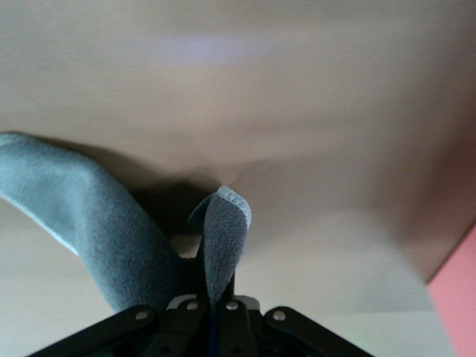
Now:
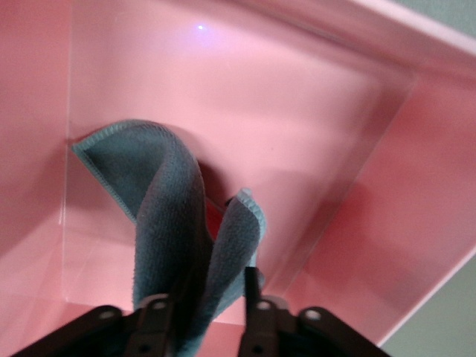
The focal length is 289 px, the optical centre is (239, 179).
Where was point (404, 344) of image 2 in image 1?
out of view
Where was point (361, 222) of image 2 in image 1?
out of view
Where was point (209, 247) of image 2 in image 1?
moved
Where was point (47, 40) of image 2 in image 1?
out of view
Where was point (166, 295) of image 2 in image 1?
on the gripper
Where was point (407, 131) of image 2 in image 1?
out of view
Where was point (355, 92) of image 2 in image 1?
out of view
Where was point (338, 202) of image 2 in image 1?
out of view
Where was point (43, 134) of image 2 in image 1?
out of view
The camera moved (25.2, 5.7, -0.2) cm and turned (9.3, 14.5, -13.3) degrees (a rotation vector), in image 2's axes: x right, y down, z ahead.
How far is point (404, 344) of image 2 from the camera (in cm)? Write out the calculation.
In image 1: out of view, so can't triangulate
Depth ≈ 38.8 cm
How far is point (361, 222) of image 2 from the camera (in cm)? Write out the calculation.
In image 1: out of view, so can't triangulate
Depth ≈ 22.4 cm
